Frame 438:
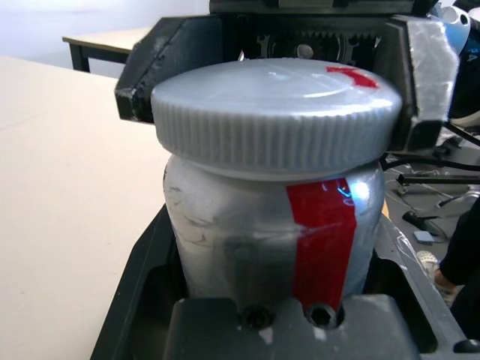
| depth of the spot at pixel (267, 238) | 6.5 centimetres |
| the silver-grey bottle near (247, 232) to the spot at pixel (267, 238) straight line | 0.4 centimetres |
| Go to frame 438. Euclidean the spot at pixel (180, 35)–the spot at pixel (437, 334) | 10.3 centimetres |
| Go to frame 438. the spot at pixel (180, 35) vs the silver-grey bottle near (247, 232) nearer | The silver-grey bottle near (247, 232) |
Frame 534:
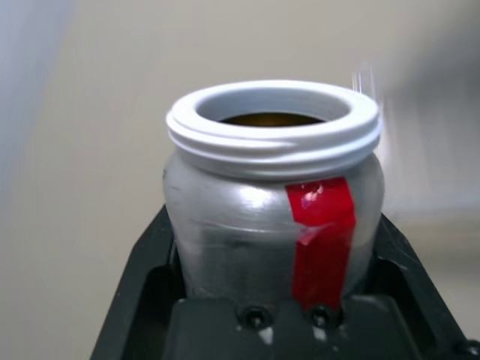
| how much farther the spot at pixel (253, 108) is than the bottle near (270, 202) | 3.0 centimetres |
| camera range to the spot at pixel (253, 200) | 6.3 centimetres |
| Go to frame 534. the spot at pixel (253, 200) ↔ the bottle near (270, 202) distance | 0.3 centimetres |
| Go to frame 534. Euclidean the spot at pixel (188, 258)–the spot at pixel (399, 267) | 5.5 centimetres |
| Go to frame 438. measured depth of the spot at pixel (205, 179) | 6.8 centimetres |
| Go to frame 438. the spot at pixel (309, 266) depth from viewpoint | 6.8 centimetres |
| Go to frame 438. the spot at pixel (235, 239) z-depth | 6.6 centimetres |
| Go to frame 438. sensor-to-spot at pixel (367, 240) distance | 7.2 centimetres |
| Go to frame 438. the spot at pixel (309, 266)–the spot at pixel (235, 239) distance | 1.8 centimetres |
